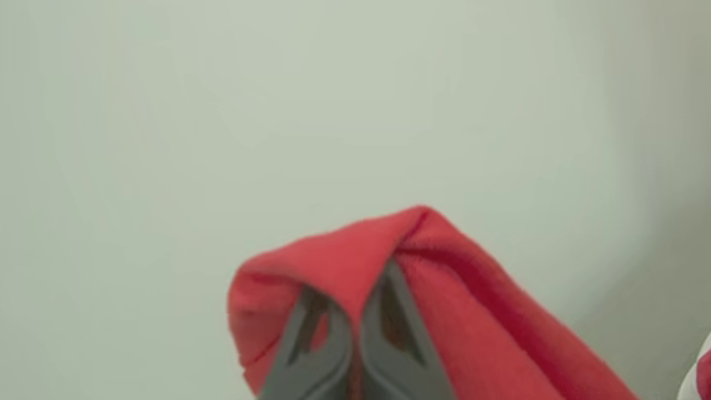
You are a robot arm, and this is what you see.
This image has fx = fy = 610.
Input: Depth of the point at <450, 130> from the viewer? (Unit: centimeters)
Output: around 98.7 centimeters
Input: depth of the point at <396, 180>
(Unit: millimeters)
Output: around 927 millimeters
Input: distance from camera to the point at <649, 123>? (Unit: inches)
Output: around 49.5 inches
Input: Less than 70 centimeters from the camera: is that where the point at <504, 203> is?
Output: nope
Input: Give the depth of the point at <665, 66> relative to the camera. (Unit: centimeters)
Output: around 129.6 centimeters
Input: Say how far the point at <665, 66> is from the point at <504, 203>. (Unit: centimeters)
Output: around 56.8 centimeters
